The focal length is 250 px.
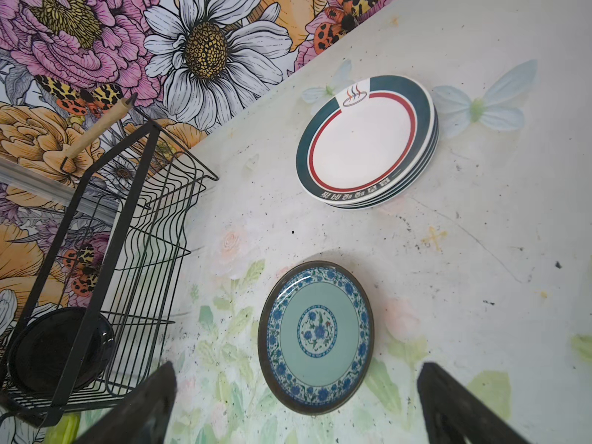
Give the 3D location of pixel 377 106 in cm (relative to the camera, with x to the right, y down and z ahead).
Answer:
(10.9, -14.3, 34.0)

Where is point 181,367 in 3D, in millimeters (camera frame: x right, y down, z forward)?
(-188, 224, 399)

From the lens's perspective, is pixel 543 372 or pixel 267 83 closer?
pixel 543 372

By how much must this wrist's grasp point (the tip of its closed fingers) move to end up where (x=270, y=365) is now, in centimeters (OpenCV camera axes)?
(-3.0, 10.5, 19.8)

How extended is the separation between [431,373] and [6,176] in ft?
3.364

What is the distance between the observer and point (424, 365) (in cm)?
9.9

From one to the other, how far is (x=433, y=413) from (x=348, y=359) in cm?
18.1

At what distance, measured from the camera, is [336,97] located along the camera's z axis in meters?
0.376

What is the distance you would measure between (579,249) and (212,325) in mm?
439

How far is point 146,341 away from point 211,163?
1.240 ft

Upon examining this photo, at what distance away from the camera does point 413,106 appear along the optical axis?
0.997 ft

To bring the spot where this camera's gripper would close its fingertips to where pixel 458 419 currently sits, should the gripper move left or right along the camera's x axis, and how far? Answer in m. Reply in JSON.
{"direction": "right", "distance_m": 0.047}

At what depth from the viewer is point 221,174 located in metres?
0.555

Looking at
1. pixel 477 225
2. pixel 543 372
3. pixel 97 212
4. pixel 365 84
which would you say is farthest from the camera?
pixel 97 212

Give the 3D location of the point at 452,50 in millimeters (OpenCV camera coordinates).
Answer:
(211, -215, 346)

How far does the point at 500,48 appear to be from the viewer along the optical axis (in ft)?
1.018

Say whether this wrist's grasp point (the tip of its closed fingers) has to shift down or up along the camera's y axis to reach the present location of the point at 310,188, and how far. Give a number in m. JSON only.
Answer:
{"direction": "up", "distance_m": 0.095}

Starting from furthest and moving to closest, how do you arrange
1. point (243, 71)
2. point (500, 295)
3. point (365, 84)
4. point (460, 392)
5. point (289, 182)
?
point (243, 71)
point (289, 182)
point (365, 84)
point (500, 295)
point (460, 392)

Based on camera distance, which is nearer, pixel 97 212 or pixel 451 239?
pixel 451 239

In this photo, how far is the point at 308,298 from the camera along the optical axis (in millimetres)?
306

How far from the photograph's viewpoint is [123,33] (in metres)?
0.473

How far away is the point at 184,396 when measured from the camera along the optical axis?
373 millimetres

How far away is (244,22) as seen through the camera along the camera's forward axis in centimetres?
47.6

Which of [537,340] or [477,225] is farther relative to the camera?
[477,225]

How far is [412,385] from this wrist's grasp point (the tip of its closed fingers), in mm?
197

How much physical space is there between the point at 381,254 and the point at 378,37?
36.3 centimetres

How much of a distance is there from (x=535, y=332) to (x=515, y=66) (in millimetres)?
273
